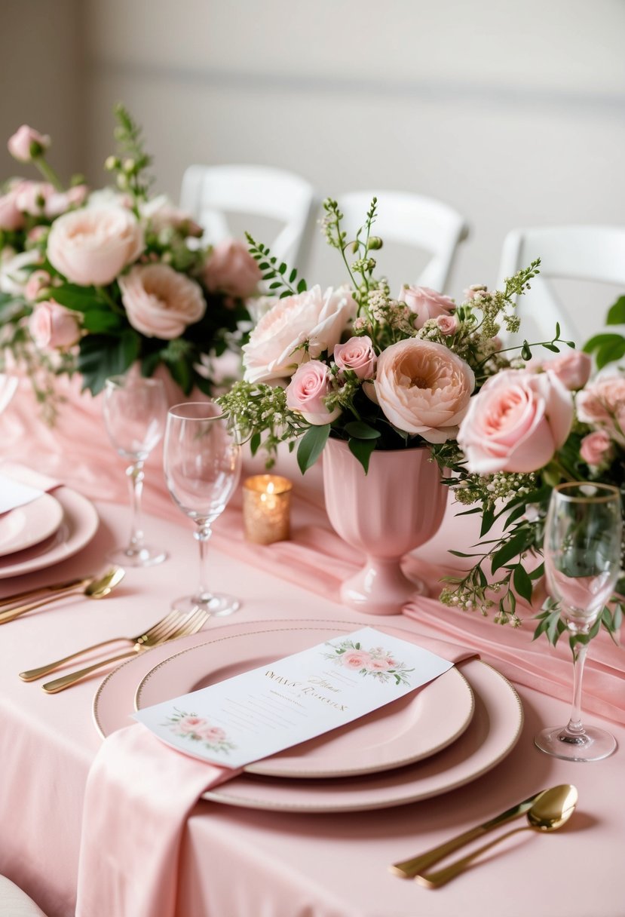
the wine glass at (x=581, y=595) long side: 7.3 inches.
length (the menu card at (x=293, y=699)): 8.7 inches.
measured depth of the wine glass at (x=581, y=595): 42.0 inches.
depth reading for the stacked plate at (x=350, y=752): 42.7 inches.
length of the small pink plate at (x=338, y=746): 8.8 inches.
